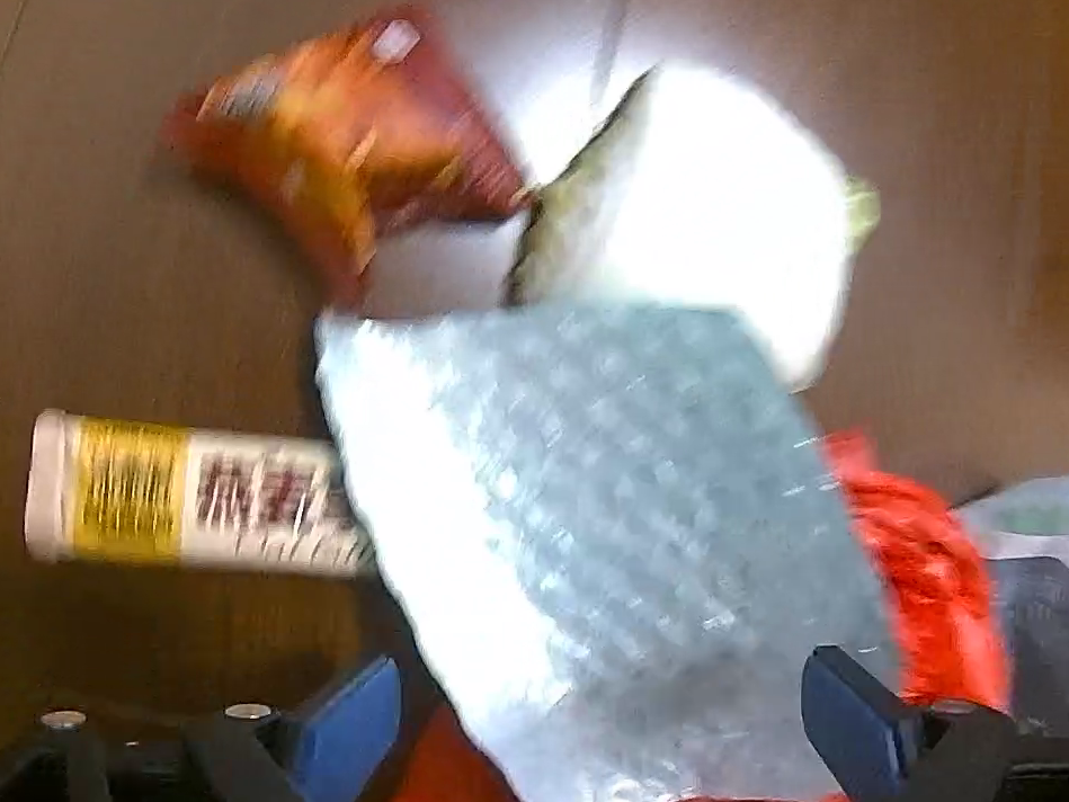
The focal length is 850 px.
**Question:** Does a 16 cm opening suffice to grasp the bubble wrap located at (600, 509) across its width?
A. Yes
B. No
**Answer:** A. Yes

**Question:** Say the depth of the bubble wrap located at (600, 509).
A. 29.7 cm
B. 17.5 cm
**Answer:** B. 17.5 cm

